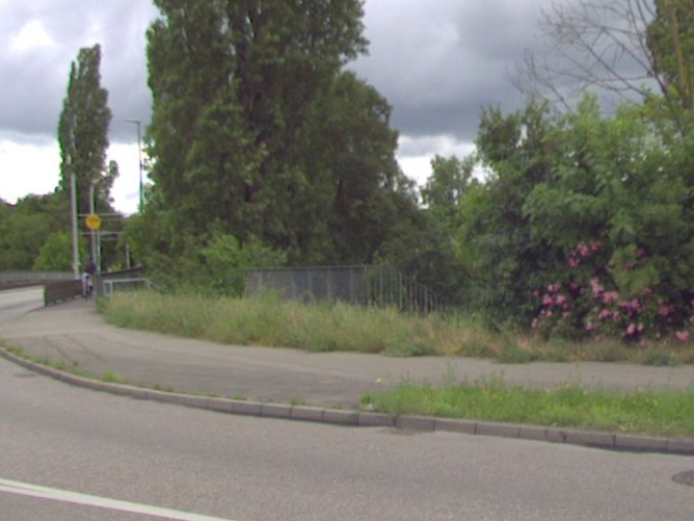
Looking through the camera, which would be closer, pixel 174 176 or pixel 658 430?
pixel 658 430

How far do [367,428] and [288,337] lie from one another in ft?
28.7

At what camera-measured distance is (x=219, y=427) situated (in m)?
11.0

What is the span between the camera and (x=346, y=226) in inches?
1599

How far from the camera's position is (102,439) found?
10.3 metres

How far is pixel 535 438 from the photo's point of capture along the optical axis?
981 cm

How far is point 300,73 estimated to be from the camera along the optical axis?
3415 cm

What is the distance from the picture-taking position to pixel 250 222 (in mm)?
32958

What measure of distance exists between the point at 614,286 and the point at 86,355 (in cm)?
977

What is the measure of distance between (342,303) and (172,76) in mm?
15781

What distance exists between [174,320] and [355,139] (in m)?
15.5

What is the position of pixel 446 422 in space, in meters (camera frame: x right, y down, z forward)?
(1.02, 1.61, 10.49)

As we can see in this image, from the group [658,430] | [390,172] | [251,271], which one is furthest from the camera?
[390,172]

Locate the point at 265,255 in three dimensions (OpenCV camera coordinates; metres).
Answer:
(-2.18, -0.13, 28.87)

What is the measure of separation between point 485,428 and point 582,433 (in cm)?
104

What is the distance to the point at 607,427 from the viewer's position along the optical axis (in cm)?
952

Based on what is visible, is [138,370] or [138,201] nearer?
[138,370]

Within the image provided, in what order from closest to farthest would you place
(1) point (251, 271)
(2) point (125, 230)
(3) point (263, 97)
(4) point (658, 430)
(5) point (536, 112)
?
(4) point (658, 430), (5) point (536, 112), (1) point (251, 271), (3) point (263, 97), (2) point (125, 230)

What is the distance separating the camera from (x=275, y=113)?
108ft

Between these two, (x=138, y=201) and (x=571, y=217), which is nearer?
(x=571, y=217)

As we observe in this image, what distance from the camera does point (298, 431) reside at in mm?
10705

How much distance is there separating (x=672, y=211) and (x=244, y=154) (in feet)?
64.2

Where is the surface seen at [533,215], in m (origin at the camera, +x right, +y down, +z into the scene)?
(3.07, -0.72, 16.75)
